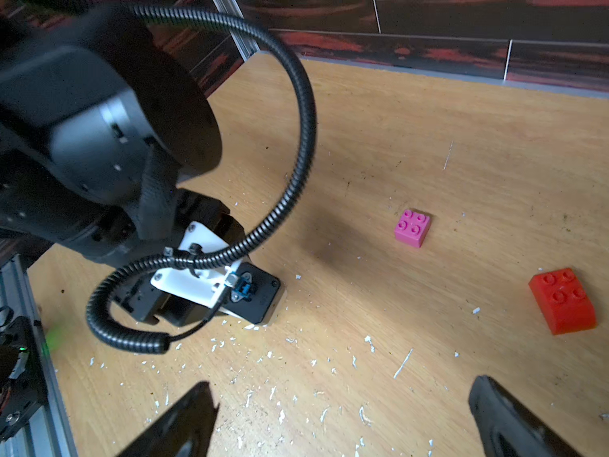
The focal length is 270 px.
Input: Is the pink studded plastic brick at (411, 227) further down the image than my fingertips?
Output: No.
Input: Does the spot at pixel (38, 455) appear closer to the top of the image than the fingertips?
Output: No.
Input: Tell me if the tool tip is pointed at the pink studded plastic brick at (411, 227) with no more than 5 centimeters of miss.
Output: no
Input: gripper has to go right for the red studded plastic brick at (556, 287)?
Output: yes
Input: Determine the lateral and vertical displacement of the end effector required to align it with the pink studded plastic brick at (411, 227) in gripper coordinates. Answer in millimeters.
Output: Shift 84 millimeters to the right and 38 millimeters down.
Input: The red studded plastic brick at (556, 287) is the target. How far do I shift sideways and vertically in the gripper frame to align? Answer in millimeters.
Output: Aligning the claw with the red studded plastic brick at (556, 287) in the gripper's frame takes 193 millimeters to the right and 55 millimeters down.
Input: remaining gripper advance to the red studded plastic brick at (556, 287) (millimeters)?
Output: 135 millimeters or so.
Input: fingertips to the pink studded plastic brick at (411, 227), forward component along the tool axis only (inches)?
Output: Roughly 8.6 inches.
